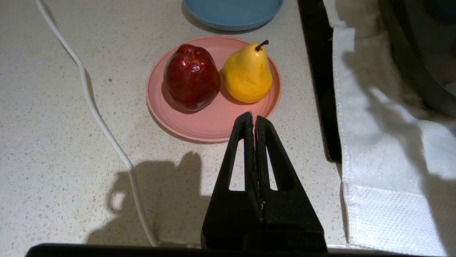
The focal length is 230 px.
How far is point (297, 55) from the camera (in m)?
0.40
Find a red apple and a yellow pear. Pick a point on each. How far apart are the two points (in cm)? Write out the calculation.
Red apple: at (191, 81), depth: about 27.2 cm
Yellow pear: at (248, 72), depth: about 28.6 cm
Difference in the image plane: about 6.9 cm
Depth difference = 28.6 - 27.2 = 1.4 cm
Distance = sqrt(difference in the image plane^2 + depth difference^2) = sqrt(6.9^2 + 1.4^2) = 7.0 cm
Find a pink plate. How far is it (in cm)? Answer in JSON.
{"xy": [213, 124], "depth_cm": 31.7}
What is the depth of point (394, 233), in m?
0.26
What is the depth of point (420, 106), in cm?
33.4
